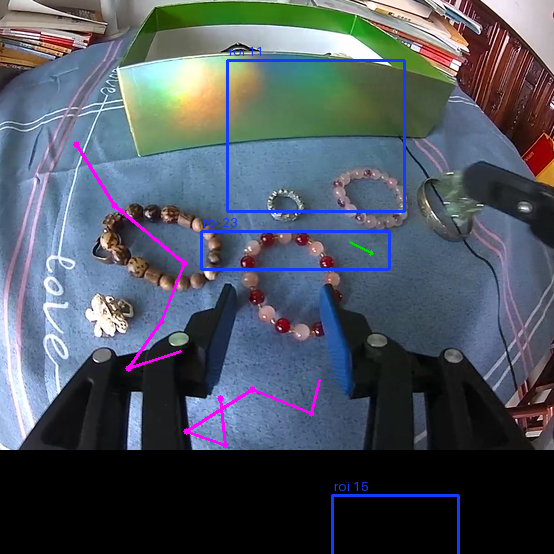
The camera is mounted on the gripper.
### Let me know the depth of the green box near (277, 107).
167 mm

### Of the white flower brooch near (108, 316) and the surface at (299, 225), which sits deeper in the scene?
the surface at (299, 225)

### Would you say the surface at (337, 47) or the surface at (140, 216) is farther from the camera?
the surface at (337, 47)

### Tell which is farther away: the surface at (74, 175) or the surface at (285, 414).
the surface at (74, 175)

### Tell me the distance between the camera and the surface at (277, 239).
151 mm

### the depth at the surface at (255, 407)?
100 mm

